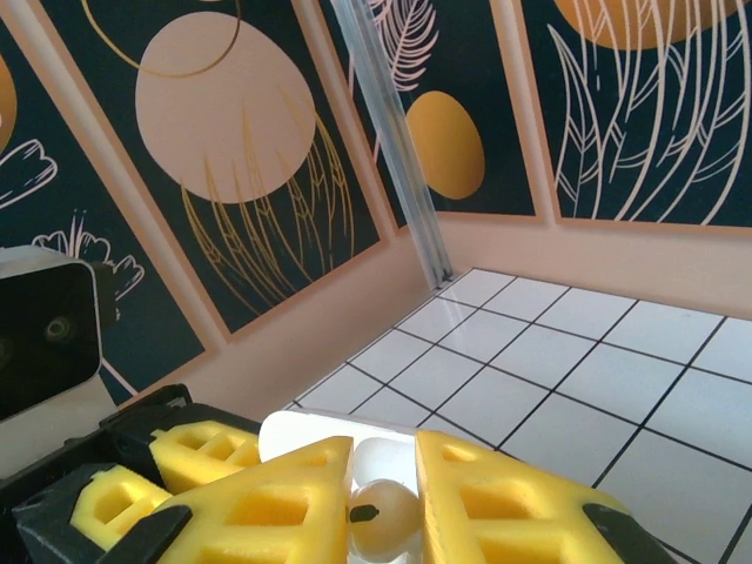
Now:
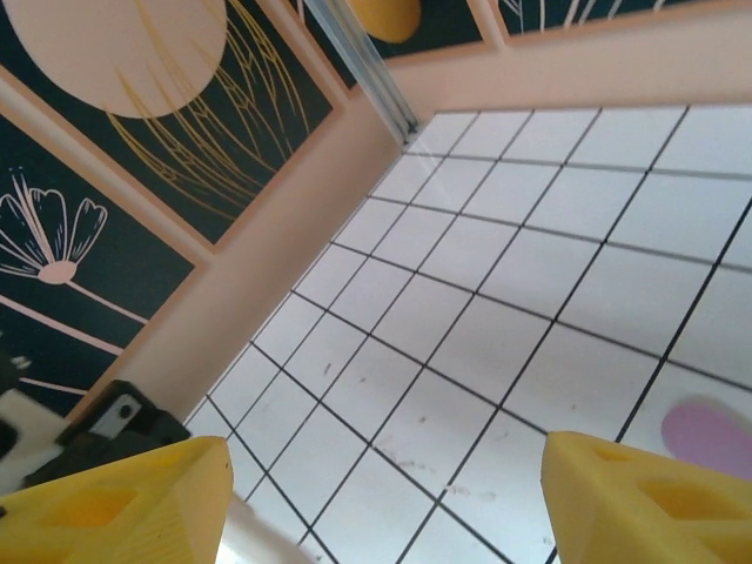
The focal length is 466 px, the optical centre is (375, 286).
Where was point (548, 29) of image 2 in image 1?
[598, 219]
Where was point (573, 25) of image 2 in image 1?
[623, 221]
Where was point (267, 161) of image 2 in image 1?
[307, 270]
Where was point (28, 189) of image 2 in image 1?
[82, 232]
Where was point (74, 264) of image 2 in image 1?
hidden
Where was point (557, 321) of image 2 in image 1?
hidden
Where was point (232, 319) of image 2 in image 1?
hidden
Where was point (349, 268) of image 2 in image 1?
[361, 392]
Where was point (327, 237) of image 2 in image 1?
[341, 357]
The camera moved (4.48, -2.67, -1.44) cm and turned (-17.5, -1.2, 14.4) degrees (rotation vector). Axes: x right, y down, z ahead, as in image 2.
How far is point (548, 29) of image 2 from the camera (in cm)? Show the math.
Match in image 1: (598, 219)
Lens distortion: small
With the camera's turn undone = (598, 219) rotated by (17.5, 1.2, -14.4) degrees = (591, -3)
Shift in x = 591 - 548 = 43 px
Pixels from centre = 591 - 375 = 216 px
Depth = (focal length * move right - pixels from centre * move ahead) / shift = (466 * 4.48 - 216 * (-1.44)) / 43 = (2087.68 - (-311.04)) / 43 = 2398.72 / 43 = 55.8 cm
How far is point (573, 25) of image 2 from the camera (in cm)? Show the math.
Match in image 1: (623, 221)
Lens distortion: small
With the camera's turn undone = (623, 221) rotated by (17.5, 1.2, -14.4) degrees = (620, -9)
Shift in x = 620 - 573 = 47 px
Pixels from centre = 620 - 375 = 245 px
Depth = (focal length * move right - pixels from centre * move ahead) / shift = (466 * 4.48 - 245 * (-1.44)) / 47 = (2087.68 - (-352.8)) / 47 = 2440.48 / 47 = 51.9 cm
